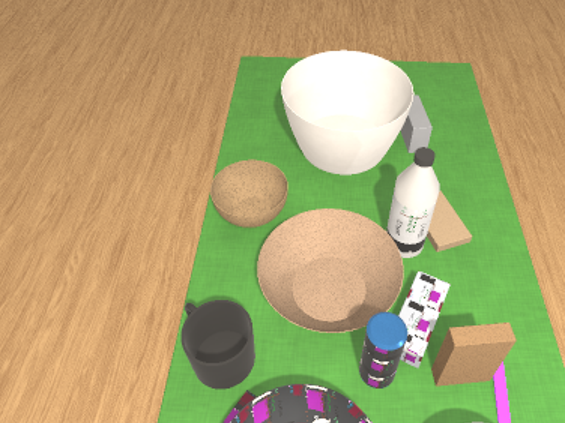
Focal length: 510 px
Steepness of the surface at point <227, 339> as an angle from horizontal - 2 degrees
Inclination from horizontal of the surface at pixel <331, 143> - 79 degrees
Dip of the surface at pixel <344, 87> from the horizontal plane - 74 degrees
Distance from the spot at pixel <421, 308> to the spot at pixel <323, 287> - 16.4 cm
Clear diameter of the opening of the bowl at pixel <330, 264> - 22.5 cm
